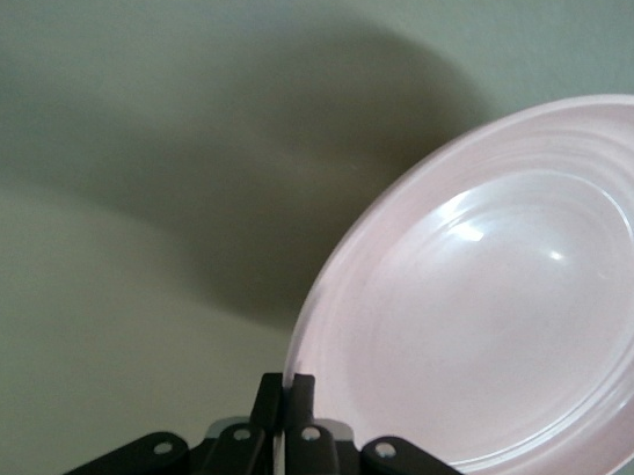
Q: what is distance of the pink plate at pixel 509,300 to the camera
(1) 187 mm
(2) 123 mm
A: (1)
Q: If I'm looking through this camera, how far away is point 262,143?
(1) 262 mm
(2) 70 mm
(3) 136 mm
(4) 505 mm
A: (1)
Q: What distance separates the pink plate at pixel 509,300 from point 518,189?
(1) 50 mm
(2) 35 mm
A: (1)
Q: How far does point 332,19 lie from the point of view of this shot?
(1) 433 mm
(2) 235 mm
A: (2)
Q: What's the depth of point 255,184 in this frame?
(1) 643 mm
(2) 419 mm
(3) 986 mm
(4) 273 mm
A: (4)
